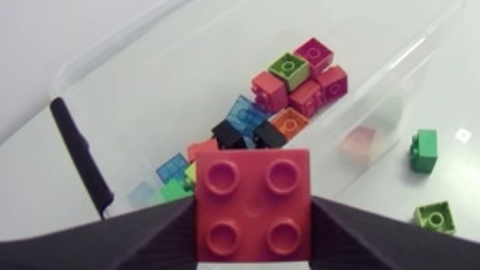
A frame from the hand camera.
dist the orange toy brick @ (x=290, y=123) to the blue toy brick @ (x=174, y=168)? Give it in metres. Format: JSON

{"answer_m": 0.125}

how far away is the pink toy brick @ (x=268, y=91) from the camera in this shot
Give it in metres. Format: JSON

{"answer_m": 0.367}

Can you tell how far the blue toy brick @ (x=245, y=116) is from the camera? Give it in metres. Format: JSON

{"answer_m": 0.387}

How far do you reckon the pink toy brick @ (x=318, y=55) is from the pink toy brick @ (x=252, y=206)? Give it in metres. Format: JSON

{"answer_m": 0.317}

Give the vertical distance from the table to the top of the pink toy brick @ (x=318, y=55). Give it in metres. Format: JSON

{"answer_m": 0.055}

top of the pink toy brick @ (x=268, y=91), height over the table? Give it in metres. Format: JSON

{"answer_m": 0.060}

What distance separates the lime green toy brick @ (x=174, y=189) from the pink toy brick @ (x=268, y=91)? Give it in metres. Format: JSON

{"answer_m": 0.131}

